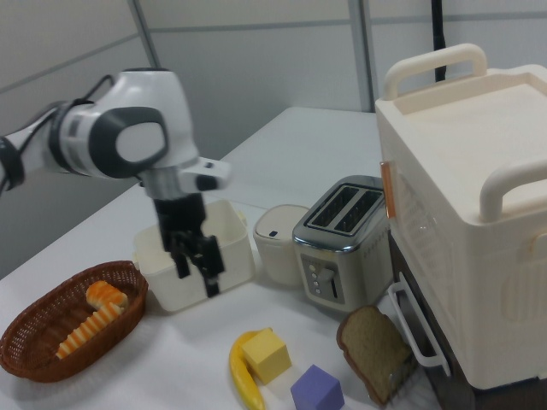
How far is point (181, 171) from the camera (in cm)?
72.8
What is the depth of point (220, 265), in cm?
77.1
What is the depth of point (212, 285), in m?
0.790
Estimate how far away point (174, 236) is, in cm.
80.9
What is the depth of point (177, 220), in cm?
75.9
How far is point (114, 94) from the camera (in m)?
0.668
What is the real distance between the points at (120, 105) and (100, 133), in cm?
5.0
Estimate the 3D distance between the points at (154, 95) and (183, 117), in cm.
5.3
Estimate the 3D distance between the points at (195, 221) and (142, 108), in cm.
18.7
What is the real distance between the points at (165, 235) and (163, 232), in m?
0.006
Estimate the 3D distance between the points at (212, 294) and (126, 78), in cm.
33.9
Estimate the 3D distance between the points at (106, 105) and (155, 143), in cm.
7.6
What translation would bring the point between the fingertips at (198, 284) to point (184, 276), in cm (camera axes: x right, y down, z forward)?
-2.9, -1.0, 3.1
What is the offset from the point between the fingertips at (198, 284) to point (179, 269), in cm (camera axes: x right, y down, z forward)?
-3.5, -2.2, 2.3
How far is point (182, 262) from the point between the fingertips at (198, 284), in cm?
5.1
